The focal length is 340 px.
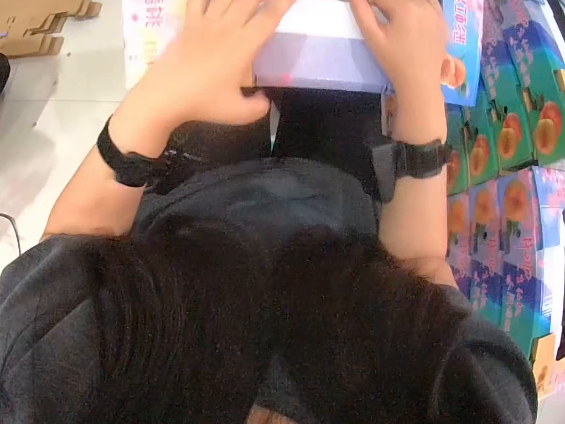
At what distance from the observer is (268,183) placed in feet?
1.341

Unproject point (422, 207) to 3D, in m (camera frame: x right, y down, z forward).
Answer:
(0.152, -0.003, 0.343)

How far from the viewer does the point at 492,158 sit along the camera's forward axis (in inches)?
22.02

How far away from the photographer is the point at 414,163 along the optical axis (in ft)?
1.071

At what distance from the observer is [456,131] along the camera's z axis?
0.664 m

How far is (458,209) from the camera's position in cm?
67.3

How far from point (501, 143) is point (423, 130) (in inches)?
13.95

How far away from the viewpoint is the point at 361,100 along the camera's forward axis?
477 mm

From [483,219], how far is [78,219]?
660 mm

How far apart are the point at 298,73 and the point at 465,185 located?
516mm

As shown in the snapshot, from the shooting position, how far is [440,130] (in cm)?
30.8

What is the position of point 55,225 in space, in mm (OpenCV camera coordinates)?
(-228, 18, 290)

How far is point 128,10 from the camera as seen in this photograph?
255mm

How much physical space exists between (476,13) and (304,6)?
8.22 inches

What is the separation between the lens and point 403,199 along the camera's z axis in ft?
1.142

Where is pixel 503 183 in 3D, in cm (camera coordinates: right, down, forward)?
(41.2, -4.2, 52.6)

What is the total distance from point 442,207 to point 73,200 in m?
0.383
